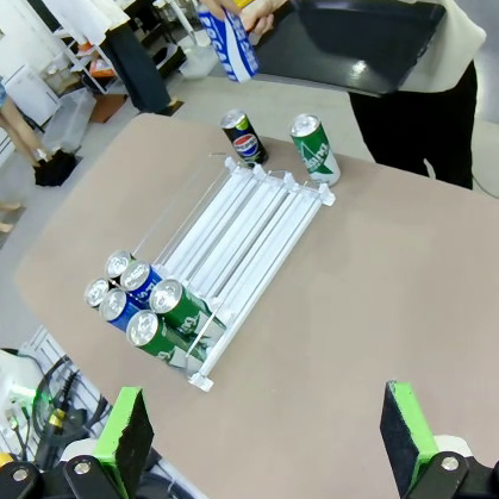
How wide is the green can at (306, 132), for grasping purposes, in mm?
48 mm.
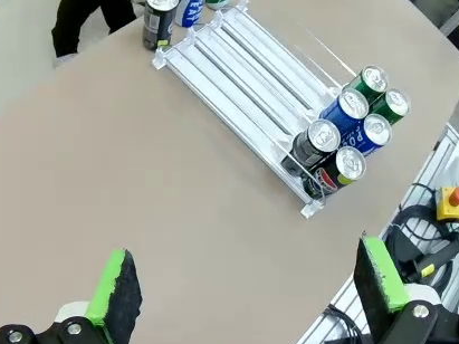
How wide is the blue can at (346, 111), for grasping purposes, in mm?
62 mm.
